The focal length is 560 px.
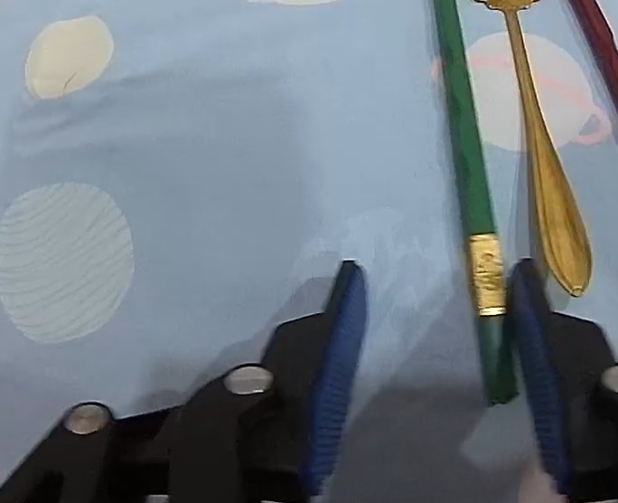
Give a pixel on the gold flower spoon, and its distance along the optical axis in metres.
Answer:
[525, 103], 0.142 metres

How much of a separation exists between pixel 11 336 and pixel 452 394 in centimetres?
11.9

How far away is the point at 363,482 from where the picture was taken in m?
0.120

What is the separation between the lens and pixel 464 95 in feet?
0.474

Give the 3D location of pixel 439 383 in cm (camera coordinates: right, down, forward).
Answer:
(2.9, 3.1, 12.4)

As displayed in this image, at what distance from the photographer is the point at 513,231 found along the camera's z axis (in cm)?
13.2

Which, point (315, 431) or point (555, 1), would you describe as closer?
point (315, 431)

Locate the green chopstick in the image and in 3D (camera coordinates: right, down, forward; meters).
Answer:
(446,50), at (0.039, -0.058, 0.151)

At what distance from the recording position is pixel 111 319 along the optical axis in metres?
0.140

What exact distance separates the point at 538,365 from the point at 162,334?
89 millimetres

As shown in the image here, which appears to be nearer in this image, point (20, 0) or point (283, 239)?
point (283, 239)

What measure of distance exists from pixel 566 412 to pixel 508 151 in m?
0.084

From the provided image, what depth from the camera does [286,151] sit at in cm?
14.8

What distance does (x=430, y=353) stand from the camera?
12.6 centimetres

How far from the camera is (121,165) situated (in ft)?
0.504

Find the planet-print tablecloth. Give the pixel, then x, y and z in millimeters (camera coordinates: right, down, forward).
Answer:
(163,103), at (-45, -42, 158)

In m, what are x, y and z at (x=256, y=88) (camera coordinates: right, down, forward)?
(-0.016, -0.046, 0.156)

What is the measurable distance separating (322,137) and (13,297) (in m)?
0.102

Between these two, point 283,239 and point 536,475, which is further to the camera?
point 283,239

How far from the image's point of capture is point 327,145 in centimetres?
14.7
